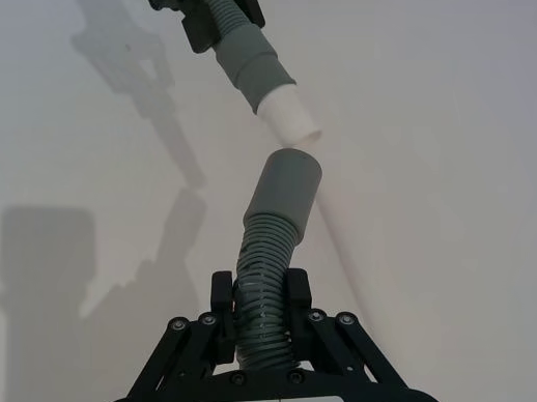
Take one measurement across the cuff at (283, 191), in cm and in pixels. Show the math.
Physical size ≈ 2.6 cm
Edges: (258, 182), (312, 203)
Size in pixels = √((312 - 258)² + (203 - 182)²) = 58 px
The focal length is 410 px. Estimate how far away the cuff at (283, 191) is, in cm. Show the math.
Depth = focal length × physical size / size in pixels = 410 × 2.6 / 58 = 18.4 cm
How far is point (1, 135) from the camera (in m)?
0.25
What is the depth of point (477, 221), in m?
0.41
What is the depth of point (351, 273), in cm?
41.6
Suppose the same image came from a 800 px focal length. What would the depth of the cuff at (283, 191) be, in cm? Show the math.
Depth = focal length × physical size / size in pixels = 800 × 2.6 / 58 = 35.9 cm
